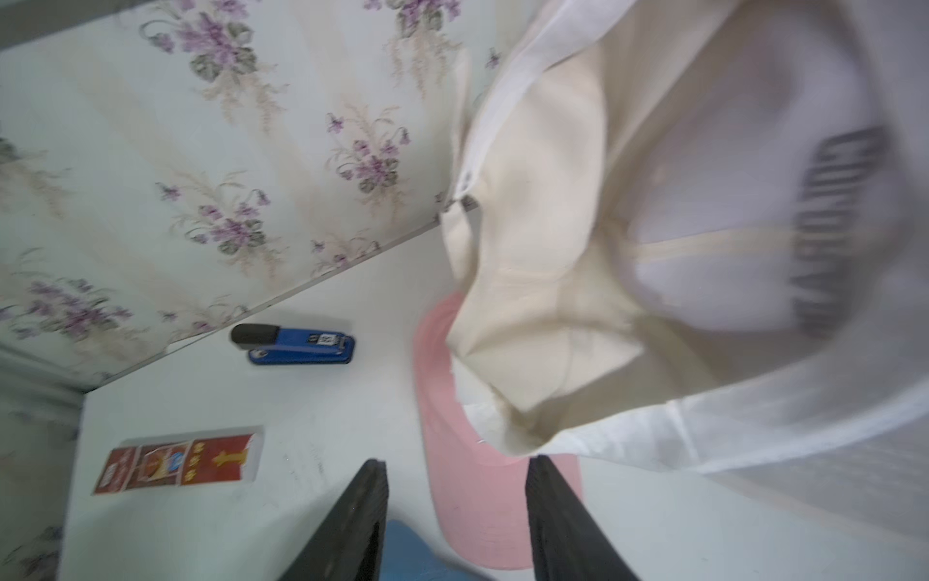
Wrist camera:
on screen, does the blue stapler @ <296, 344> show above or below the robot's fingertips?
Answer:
In the picture, the blue stapler @ <296, 344> is above the robot's fingertips.
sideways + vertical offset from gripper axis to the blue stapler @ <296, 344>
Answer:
Shift 210 millimeters left and 167 millimeters down.
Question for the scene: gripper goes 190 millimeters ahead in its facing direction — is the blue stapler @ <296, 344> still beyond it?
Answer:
yes
